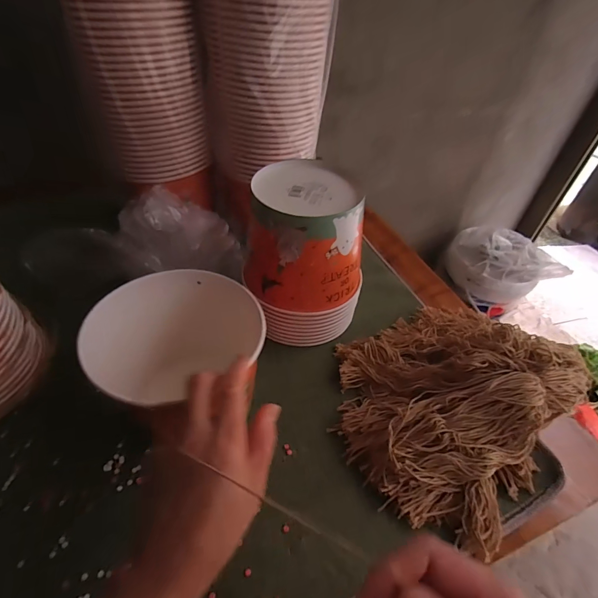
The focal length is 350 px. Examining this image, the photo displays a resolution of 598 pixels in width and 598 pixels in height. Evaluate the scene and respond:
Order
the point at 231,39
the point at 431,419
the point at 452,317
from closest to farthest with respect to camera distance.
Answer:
1. the point at 431,419
2. the point at 231,39
3. the point at 452,317

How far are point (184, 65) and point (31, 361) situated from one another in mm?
410

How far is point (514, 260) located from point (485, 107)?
1.560 ft

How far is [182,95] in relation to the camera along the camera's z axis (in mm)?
460

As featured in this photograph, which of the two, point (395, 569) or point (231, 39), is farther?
point (231, 39)

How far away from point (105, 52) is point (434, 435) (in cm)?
55.6

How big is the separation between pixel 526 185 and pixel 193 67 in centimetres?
130.5

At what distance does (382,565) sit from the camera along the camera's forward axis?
0.564 feet

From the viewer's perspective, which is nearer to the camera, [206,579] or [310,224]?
[206,579]

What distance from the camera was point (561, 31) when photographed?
92.4 centimetres

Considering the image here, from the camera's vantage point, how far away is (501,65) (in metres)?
0.95

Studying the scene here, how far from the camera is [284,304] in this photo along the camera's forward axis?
1.415 feet

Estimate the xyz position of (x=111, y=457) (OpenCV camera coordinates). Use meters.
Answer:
(-0.199, 0.168, 0.372)

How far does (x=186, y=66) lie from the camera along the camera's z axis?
44.5cm

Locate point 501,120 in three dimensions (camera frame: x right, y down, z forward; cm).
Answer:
(62.5, -54.9, 108.3)

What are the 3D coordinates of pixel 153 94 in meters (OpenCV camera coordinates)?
(-0.182, -0.257, 0.441)

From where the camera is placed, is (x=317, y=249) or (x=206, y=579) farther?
(x=317, y=249)

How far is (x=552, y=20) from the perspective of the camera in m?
0.90

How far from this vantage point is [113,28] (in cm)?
38.9

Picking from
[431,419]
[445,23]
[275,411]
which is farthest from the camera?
[445,23]

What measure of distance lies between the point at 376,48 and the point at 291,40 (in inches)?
22.73

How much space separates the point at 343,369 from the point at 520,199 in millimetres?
1304

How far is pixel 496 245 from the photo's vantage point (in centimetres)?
112.9
